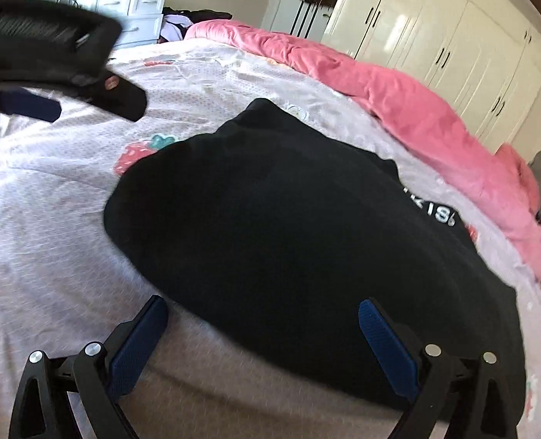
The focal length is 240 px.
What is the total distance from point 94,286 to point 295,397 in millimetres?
109

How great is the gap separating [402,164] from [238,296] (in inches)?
13.00

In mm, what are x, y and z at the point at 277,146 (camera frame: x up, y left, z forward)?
(60, -6, 187)

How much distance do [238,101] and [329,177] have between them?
168 mm

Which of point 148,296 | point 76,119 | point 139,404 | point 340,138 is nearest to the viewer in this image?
point 139,404

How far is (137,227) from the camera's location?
0.10 meters

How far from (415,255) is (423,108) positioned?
0.41 metres

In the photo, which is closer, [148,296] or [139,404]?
[139,404]

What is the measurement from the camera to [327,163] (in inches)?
7.50

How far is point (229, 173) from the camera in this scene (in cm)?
14.6

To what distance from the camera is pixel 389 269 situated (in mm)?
138

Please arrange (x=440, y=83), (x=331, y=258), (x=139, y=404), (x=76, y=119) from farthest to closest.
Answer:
1. (x=440, y=83)
2. (x=76, y=119)
3. (x=331, y=258)
4. (x=139, y=404)

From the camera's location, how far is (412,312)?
4.94 inches

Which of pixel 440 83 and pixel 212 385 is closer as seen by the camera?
pixel 212 385

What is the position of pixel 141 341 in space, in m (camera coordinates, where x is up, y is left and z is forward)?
(-0.047, 0.050, 0.073)

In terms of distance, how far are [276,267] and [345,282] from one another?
0.135 feet

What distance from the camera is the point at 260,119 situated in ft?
0.68

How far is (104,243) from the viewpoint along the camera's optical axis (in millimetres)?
106

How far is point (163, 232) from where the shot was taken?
111 mm

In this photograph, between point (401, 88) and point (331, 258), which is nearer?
point (331, 258)

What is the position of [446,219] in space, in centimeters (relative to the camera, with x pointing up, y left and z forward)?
(0.4, -21.7, 23.4)

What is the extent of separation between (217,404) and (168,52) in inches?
26.25

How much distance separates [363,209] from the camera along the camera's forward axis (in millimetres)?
165
